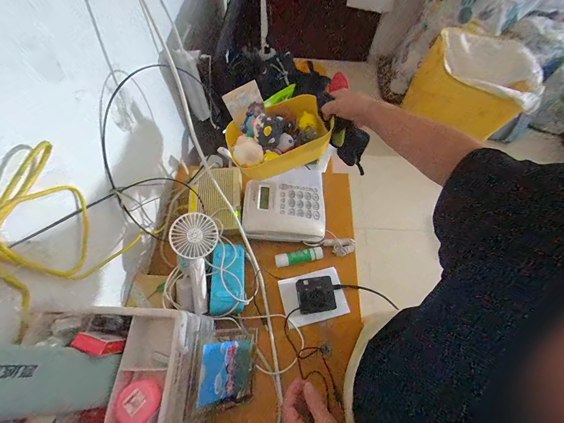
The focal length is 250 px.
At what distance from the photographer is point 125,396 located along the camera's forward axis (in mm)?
301

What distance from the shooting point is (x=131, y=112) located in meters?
0.50

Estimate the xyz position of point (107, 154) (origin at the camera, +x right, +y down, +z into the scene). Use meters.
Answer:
(-0.304, -0.099, 0.436)

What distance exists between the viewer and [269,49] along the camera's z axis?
117.2cm

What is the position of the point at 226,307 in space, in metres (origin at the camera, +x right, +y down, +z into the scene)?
(-0.113, 0.194, 0.508)

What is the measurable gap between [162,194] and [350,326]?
0.55 meters

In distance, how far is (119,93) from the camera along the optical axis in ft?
1.51

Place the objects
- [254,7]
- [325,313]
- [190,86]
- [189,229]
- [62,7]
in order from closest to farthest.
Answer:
1. [62,7]
2. [189,229]
3. [325,313]
4. [190,86]
5. [254,7]

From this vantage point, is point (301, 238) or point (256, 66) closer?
point (301, 238)

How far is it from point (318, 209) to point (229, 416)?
1.605 feet

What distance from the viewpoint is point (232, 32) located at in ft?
3.42

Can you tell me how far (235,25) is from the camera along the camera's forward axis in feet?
3.40

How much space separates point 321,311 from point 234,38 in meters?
1.12

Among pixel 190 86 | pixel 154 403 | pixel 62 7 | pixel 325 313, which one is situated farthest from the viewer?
pixel 190 86

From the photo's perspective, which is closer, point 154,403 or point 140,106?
point 154,403

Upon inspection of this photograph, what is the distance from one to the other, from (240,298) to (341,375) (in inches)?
10.29

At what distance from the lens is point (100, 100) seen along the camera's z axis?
16.32 inches

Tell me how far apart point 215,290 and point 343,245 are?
31.4 centimetres

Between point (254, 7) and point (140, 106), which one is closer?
point (140, 106)

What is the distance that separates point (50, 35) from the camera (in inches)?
13.15

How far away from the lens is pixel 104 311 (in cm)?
32.2

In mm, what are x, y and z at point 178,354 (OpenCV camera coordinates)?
(-137, 191, 333)

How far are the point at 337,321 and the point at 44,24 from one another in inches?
27.20
